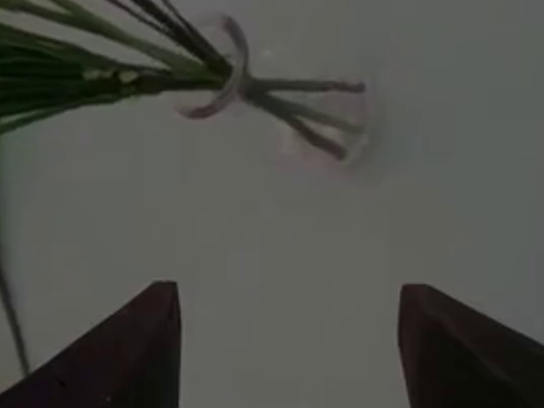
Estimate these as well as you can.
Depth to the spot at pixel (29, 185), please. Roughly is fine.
about 49 cm

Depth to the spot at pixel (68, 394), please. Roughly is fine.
about 7 cm

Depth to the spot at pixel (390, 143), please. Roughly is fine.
about 33 cm

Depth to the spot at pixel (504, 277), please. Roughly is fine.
about 29 cm

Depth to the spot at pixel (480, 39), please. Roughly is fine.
about 31 cm

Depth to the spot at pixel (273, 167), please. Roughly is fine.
about 37 cm

